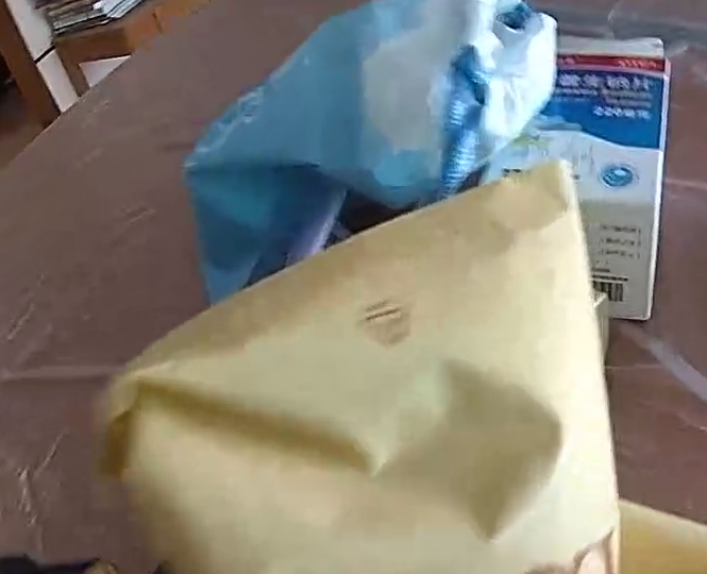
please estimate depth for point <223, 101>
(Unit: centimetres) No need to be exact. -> 34 cm
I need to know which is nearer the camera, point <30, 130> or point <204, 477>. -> point <204, 477>
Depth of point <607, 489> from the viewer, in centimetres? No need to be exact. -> 8 cm
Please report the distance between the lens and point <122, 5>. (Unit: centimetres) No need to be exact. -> 164 cm
